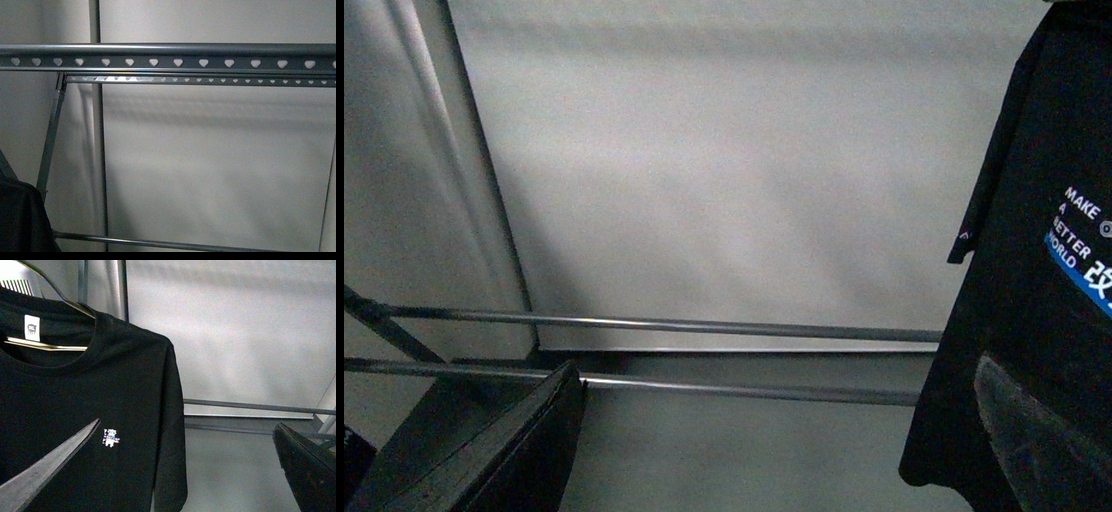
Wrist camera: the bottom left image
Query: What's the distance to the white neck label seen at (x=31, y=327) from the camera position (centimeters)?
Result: It's roughly 27.4cm from the lens.
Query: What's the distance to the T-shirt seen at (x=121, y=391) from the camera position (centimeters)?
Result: It's roughly 32.6cm from the lens.
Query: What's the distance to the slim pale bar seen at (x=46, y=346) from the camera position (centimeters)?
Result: It's roughly 28.3cm from the lens.
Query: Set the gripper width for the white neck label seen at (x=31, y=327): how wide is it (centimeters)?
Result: About 1.9cm.
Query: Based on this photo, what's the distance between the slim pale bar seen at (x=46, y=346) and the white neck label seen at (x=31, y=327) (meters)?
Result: roughly 0.030m
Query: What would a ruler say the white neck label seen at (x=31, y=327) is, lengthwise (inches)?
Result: Best guess, 1.3in.
